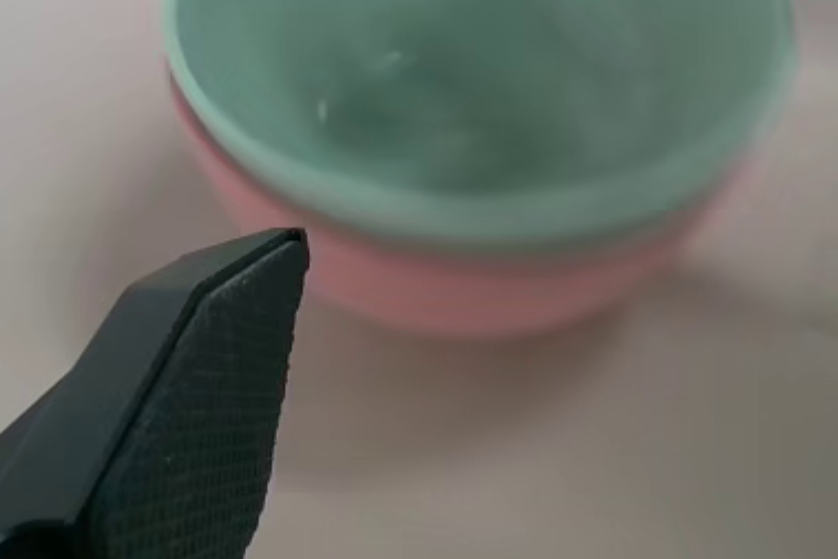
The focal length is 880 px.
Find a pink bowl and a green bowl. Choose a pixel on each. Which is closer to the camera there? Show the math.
Pink bowl: pixel (407, 286), depth ≈ 16.7 cm
Green bowl: pixel (496, 43), depth ≈ 25.2 cm
Compare the depths: 16.7 < 25.2
Closer: pink bowl
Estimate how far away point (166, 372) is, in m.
0.066
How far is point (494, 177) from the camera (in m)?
0.237
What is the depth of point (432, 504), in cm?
18.0
